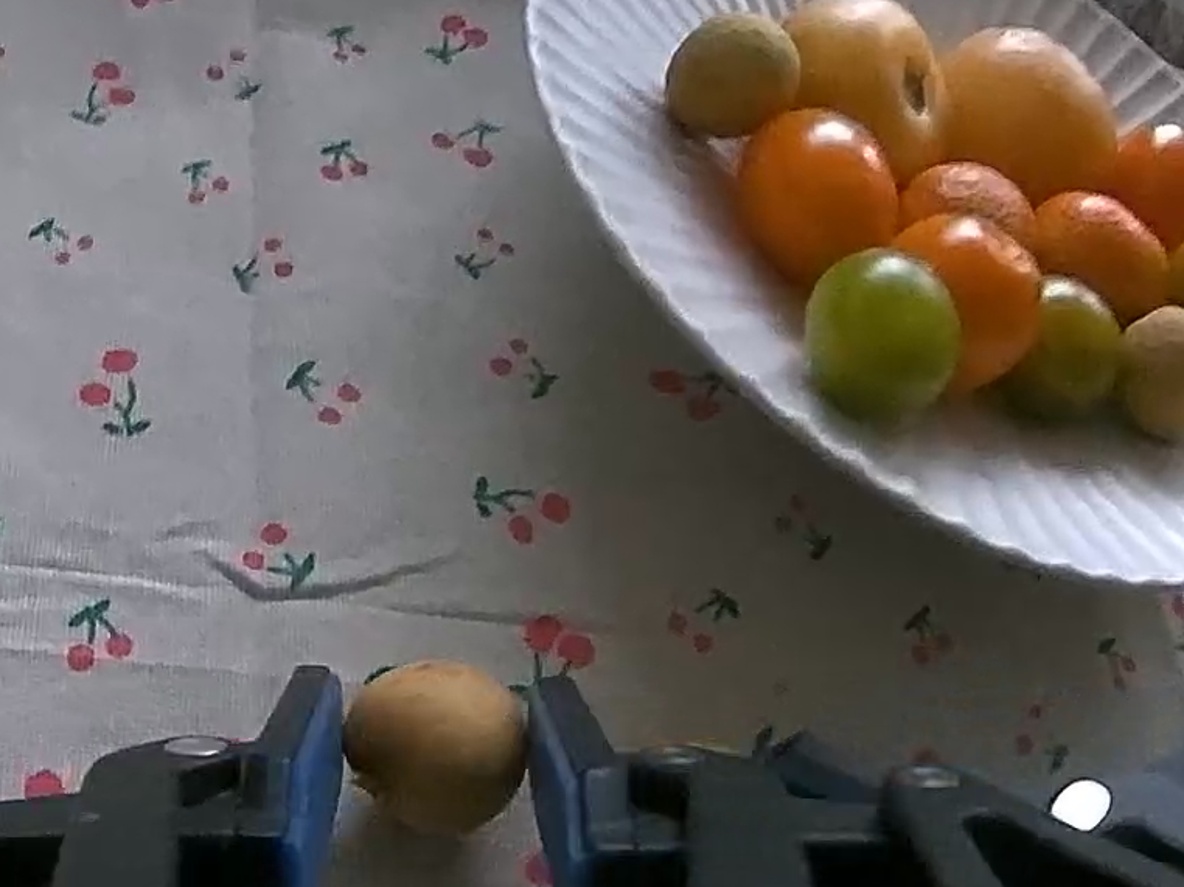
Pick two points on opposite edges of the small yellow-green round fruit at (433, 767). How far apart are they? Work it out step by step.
Actual size ≈ 2.3 cm
Opposite edges: (433, 660), (433, 833)
Apparent size = 833 - 660 = 173 px
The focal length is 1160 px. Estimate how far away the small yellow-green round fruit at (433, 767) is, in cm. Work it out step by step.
Depth = focal length · actual size / apparent size = 1160 · 2.3 / 173 = 15.4 cm
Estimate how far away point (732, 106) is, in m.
0.222
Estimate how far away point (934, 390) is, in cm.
18.3
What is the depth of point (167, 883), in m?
0.078
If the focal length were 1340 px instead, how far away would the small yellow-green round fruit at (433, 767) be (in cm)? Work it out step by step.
Depth = focal length · actual size / apparent size = 1340 · 2.3 / 173 = 17.8 cm
